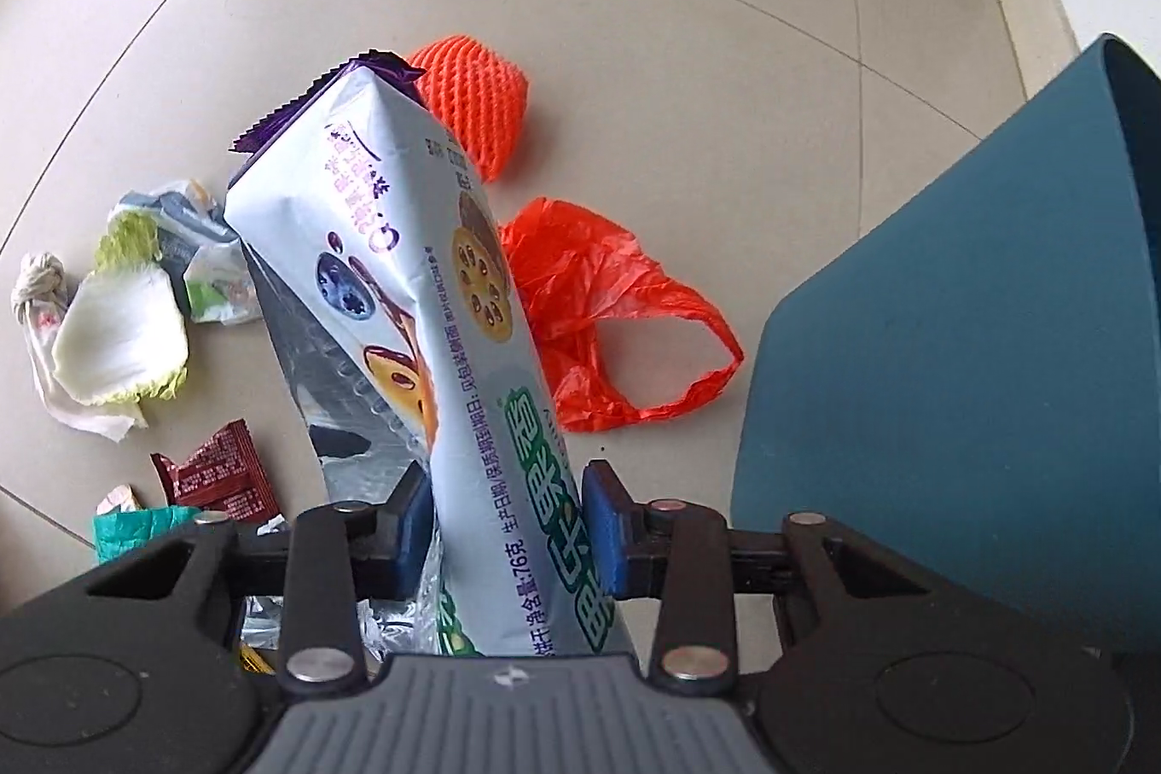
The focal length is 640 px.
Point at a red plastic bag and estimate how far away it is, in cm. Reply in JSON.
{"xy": [579, 269], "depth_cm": 35.1}
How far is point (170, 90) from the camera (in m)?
0.391
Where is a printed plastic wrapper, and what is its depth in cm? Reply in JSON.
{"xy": [361, 203], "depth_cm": 12.3}
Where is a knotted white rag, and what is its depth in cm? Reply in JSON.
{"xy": [38, 292], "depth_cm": 30.1}
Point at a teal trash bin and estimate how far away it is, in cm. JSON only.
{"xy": [982, 388], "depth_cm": 17.4}
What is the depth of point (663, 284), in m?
0.346
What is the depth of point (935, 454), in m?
0.194
